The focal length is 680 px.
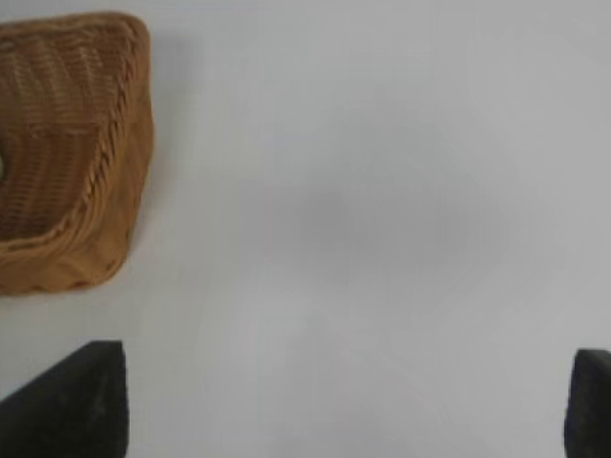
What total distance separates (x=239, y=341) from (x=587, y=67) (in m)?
0.321

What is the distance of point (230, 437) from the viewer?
1.183ft

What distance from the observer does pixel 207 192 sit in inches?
18.41

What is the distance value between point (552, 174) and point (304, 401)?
0.216 m

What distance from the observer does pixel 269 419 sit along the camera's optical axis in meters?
0.363

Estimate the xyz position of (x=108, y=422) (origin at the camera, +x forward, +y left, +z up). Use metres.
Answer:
(0.115, 0.032, -0.031)

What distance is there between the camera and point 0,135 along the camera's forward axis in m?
0.517

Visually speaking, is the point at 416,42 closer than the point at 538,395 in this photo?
No

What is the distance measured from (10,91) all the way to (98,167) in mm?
155

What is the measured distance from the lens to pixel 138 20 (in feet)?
1.459

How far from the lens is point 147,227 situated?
45.6cm

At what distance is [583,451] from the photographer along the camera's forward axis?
4.43 inches

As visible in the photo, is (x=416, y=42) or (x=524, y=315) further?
(x=416, y=42)

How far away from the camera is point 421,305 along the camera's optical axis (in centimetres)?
39.1

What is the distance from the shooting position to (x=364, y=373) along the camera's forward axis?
14.62 inches

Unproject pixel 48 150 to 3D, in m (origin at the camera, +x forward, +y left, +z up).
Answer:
(0.508, 0.184, 0.057)

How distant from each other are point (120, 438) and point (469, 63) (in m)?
0.452

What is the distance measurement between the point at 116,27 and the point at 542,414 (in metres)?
0.344

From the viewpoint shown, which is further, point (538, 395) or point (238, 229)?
point (238, 229)

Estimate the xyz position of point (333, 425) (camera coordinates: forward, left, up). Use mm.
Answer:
(356, -15, -101)

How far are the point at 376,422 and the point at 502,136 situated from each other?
21.9 cm
